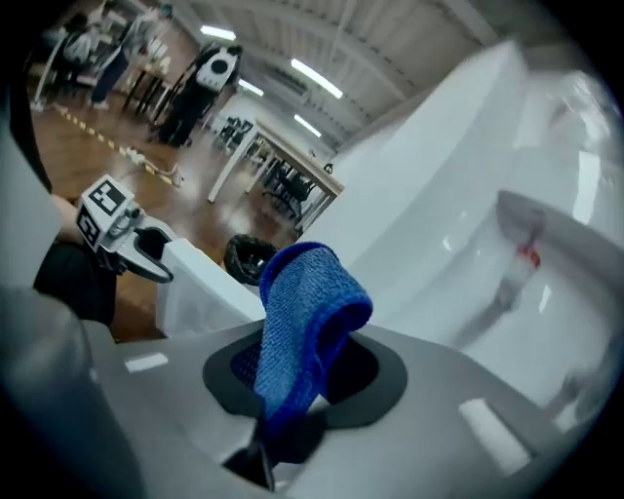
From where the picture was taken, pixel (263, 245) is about 0.594 metres away.
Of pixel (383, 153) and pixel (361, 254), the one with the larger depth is pixel (383, 153).
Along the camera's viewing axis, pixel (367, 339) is 0.067 metres out.
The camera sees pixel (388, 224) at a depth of 0.317 metres.
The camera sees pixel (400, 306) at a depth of 0.147 metres.
